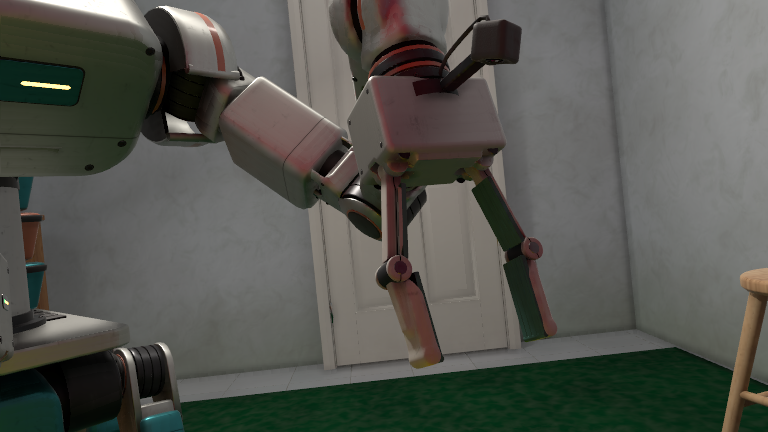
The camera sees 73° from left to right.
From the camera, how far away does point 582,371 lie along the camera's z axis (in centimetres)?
198.3

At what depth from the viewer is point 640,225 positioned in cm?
239.1

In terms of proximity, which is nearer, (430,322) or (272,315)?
(430,322)

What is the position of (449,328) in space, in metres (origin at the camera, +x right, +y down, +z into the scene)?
(0.298, 0.512, 2.380)

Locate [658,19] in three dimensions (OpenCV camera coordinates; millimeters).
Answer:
(1102, -789, 2098)

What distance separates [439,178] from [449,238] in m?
2.008

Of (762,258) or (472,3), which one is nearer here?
(762,258)

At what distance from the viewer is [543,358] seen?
220.2 centimetres

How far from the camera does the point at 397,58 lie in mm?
379

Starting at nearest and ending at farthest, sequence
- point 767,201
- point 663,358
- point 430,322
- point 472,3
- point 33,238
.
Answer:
point 430,322 < point 33,238 < point 767,201 < point 663,358 < point 472,3

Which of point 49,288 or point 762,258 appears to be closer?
point 762,258

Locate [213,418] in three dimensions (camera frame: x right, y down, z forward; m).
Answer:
(-0.612, 0.726, 1.874)

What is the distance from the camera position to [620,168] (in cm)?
252.0

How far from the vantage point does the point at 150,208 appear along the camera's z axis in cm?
243.2

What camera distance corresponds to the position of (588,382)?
1.860 m

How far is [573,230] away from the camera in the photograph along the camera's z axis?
2.510 meters

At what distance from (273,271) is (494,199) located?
2172 millimetres

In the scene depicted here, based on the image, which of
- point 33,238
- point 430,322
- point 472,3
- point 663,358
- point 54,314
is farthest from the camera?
point 472,3

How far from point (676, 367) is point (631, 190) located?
33.64 inches

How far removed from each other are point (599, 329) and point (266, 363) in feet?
5.236

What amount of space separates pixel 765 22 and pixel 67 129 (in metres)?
1.852

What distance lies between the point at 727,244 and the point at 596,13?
1290 millimetres

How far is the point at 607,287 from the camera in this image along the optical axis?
2.516 metres
